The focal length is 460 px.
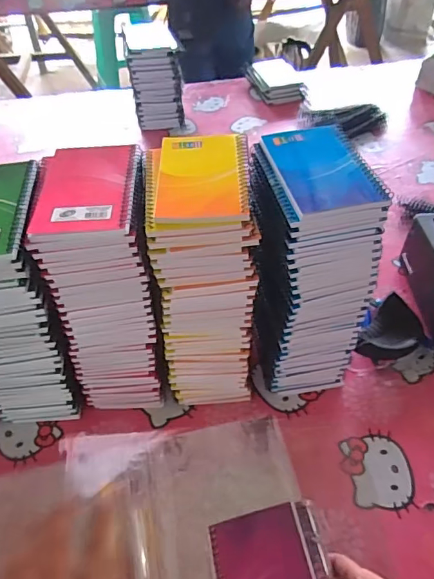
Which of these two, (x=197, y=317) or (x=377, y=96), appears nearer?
(x=197, y=317)

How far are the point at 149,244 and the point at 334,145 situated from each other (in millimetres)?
210

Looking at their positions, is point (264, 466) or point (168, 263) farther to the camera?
point (264, 466)

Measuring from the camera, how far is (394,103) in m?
1.062

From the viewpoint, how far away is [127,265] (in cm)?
41.4

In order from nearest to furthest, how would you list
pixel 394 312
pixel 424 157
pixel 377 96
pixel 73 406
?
pixel 73 406, pixel 394 312, pixel 424 157, pixel 377 96

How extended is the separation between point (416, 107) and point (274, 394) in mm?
818

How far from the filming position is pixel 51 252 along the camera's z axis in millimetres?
395

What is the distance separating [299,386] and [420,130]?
0.692 meters

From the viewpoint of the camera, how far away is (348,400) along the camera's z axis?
56.7 cm

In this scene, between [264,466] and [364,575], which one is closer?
[364,575]

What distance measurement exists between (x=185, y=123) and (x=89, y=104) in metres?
0.276

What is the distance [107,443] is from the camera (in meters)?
0.488

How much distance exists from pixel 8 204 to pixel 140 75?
2.060ft

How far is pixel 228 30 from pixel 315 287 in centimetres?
157.5

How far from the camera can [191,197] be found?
40.9 cm

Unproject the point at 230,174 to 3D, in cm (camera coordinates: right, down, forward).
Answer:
(1.3, -10.6, 42.7)

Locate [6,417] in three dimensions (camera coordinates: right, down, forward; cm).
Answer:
(-25.0, 15.2, 55.0)

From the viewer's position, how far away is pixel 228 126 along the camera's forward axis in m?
1.022

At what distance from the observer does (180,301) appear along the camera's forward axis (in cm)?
44.5

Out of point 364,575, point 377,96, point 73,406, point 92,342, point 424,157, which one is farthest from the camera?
point 377,96

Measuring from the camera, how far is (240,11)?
5.446ft

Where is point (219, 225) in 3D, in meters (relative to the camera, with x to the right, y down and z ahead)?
(0.002, -0.055, 0.396)
